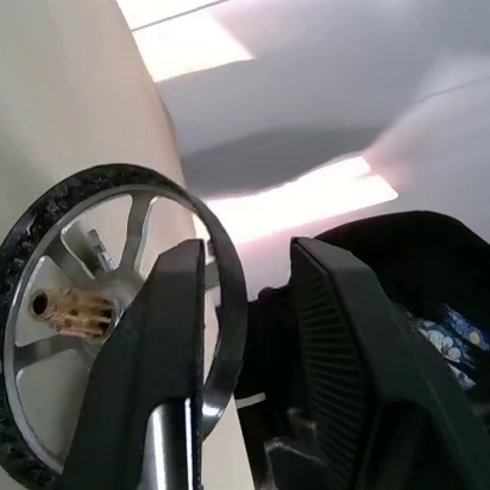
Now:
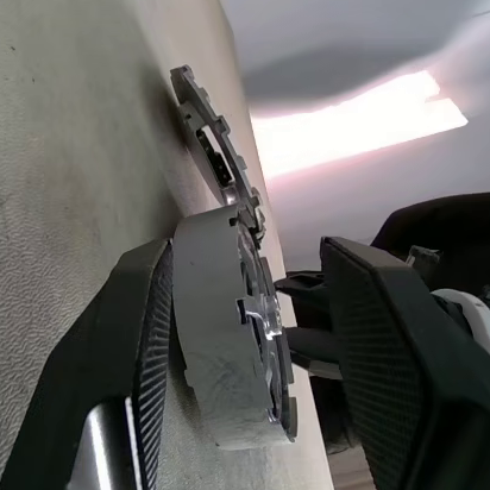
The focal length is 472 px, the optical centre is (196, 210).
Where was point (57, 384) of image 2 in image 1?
on the gripper
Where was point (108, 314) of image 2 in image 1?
on the gripper
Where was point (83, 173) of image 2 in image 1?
hidden
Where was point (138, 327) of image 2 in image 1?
on the gripper
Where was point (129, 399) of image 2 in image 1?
on the gripper
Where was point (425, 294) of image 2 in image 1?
on the gripper
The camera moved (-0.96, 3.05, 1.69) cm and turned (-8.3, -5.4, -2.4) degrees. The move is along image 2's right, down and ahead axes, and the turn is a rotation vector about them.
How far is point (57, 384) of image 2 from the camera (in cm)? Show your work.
In image 1: it moves with the camera, so can't triangulate
Depth by eye ~ 6.6 cm
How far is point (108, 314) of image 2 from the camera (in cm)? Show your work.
In image 1: it moves with the camera, so can't triangulate
Depth by eye ~ 7.7 cm
